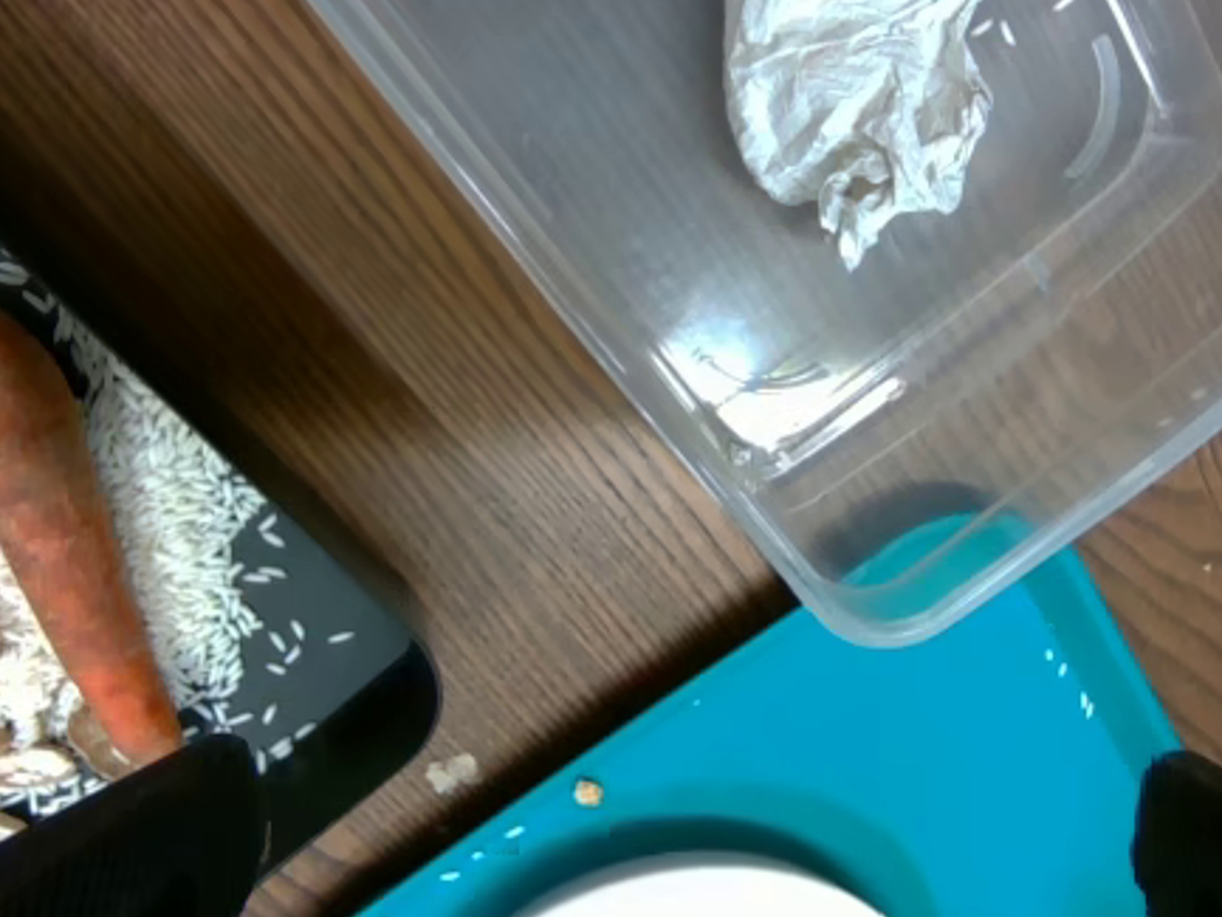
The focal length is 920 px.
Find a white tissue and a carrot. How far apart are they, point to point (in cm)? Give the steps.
White tissue: at (859, 97), depth ~ 21.1 cm
Carrot: at (1, 407), depth ~ 20.0 cm
Difference in the image plane ~ 20.4 cm
Depth difference = 21.1 - 20.0 = 1.1 cm
Straight-line distance = sqrt(difference in the image plane**2 + depth difference**2) = sqrt(20.4**2 + 1.1**2) = 20.4 cm
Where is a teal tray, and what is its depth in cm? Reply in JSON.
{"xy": [915, 768], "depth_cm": 31.1}
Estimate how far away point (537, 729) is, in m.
0.281
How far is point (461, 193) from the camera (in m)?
0.239
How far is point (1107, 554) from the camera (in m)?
0.309
